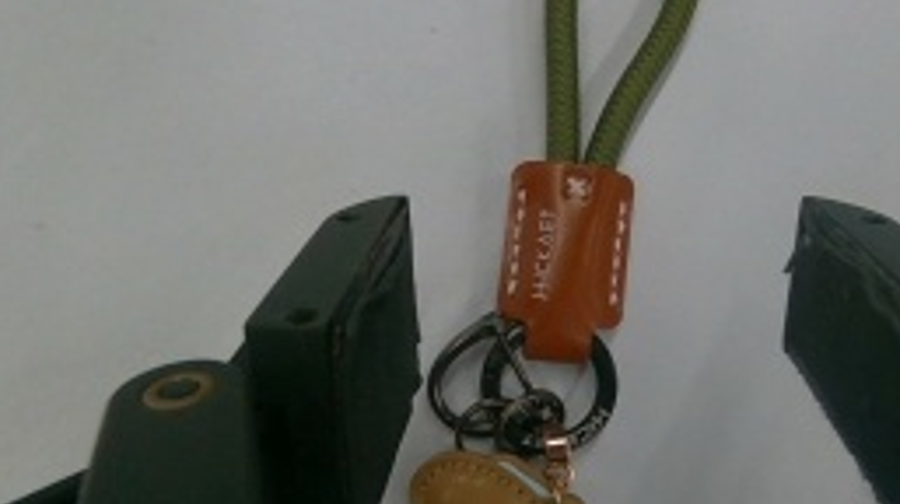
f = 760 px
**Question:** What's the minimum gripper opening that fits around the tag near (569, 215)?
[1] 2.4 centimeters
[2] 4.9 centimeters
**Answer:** [1] 2.4 centimeters

